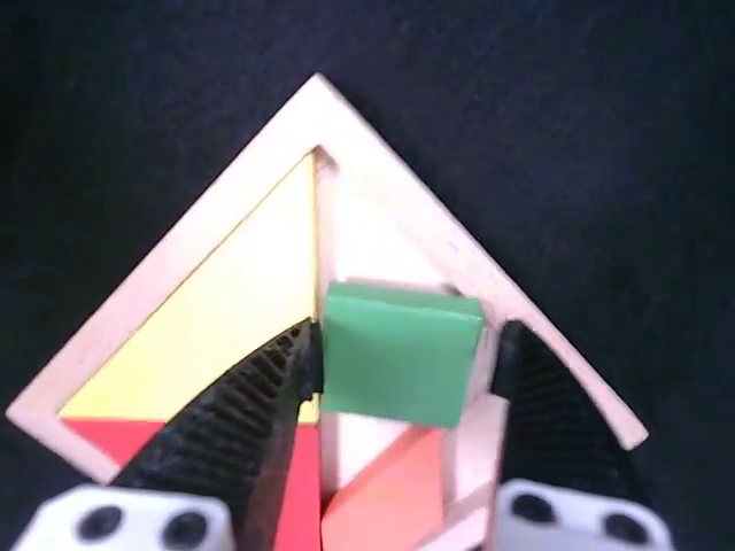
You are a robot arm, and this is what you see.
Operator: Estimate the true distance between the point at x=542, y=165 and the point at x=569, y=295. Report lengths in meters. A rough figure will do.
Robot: They're about 0.03 m apart.
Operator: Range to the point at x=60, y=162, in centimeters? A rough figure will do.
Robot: About 12 cm from the camera.
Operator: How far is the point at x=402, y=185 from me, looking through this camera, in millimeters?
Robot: That's 117 mm.
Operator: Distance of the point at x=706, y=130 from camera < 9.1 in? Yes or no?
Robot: yes
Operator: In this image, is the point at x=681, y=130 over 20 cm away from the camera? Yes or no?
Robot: no
